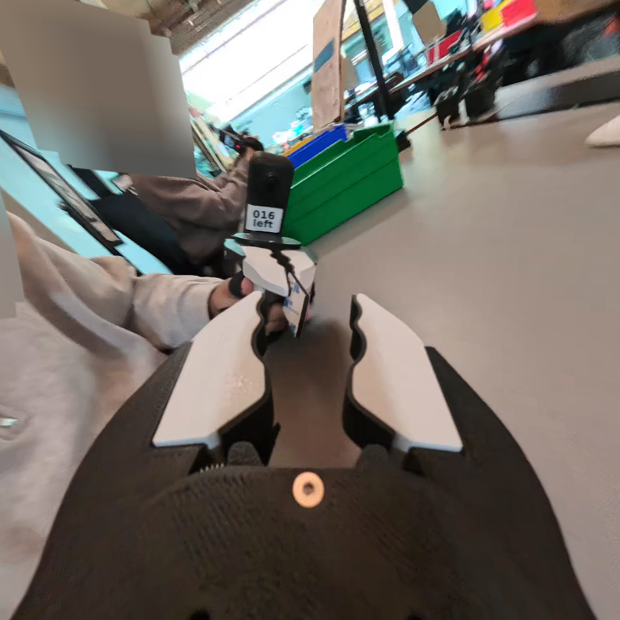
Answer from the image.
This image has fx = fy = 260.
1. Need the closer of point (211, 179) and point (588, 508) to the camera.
Point (588, 508) sits closer.
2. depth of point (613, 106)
It's about 30.9 cm away.
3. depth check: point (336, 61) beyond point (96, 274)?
Yes
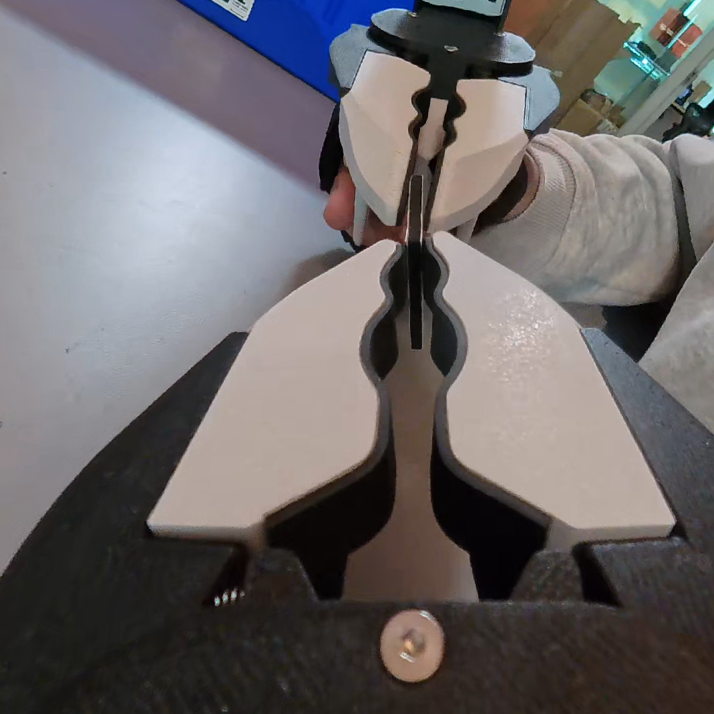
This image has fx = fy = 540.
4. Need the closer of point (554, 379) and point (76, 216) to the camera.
Point (554, 379) sits closer.
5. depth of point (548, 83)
It's about 19.7 cm away.
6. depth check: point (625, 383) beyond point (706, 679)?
Yes
